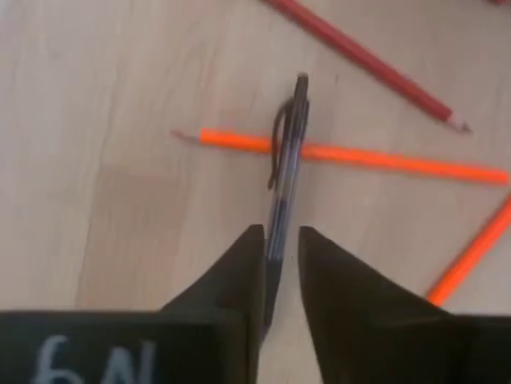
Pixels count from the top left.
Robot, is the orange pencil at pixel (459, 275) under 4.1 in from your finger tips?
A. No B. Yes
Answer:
A. No
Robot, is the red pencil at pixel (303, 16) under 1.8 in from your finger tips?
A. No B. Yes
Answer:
A. No
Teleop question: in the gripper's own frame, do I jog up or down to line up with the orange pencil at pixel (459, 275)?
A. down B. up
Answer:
A. down
